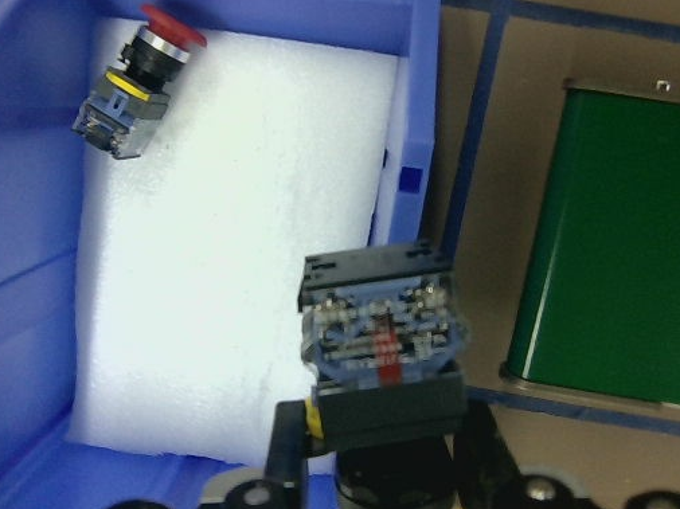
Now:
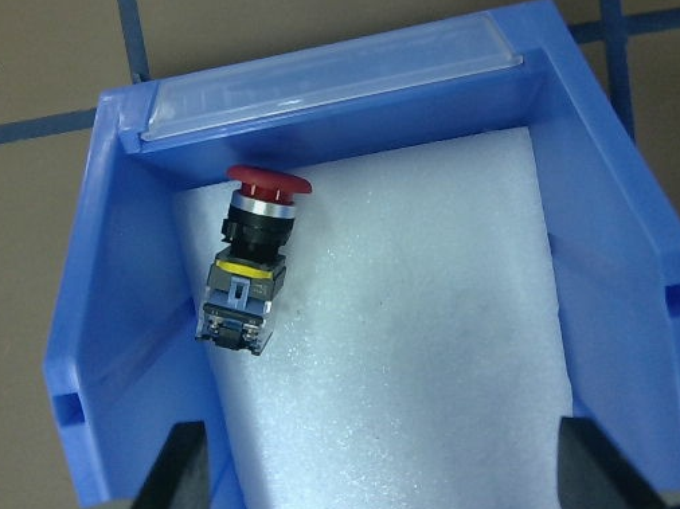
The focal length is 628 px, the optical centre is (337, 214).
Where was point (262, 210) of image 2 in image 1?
[159, 45]
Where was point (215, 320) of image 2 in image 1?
[92, 121]
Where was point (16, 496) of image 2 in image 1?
out of view
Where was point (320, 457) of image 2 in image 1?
[148, 271]
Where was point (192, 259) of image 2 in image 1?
[95, 75]
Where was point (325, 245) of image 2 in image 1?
[206, 98]
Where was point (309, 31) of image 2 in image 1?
out of view
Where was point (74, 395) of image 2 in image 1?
out of view
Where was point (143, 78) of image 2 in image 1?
out of view
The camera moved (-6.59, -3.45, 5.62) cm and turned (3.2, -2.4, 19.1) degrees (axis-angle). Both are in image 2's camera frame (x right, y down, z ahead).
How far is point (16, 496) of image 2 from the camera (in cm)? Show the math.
In image 1: out of view, so can't triangulate
Estimated depth ≈ 35.8 cm
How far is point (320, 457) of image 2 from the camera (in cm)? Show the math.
In image 1: (148, 271)
Lens distortion: small
Without the rotation = (148, 271) rotated by (-3.2, 2.4, -19.1) degrees = (209, 360)
Disparity in x = 209 - 320 = -111 px
Pixels from centre = 209 - 337 = -128 px
Depth = (focal length · move right - pixels from centre · move ahead) / disparity = (628 · (-6.59) - (-128) · 5.62) / (-111) = (-4138.52 - (-719.36)) / (-111) = -3419.16 / (-111) = 30.8 cm
